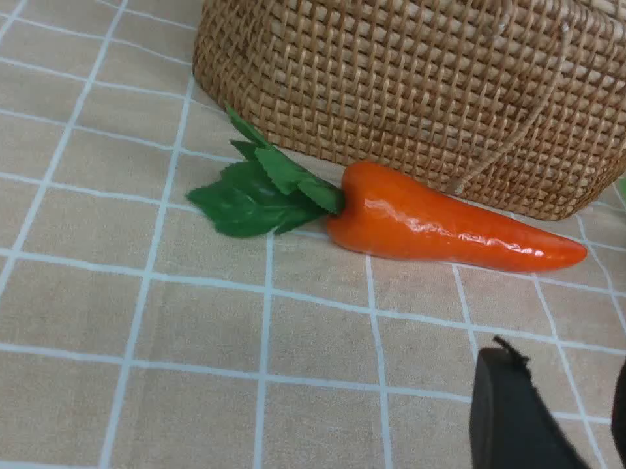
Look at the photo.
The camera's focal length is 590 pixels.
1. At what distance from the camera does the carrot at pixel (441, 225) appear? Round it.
11 inches
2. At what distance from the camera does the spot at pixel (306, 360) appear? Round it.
9 inches
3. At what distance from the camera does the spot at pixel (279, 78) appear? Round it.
11 inches
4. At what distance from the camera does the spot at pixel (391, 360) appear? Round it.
9 inches
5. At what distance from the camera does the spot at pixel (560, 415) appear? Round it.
10 inches
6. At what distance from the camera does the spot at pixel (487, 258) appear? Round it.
11 inches
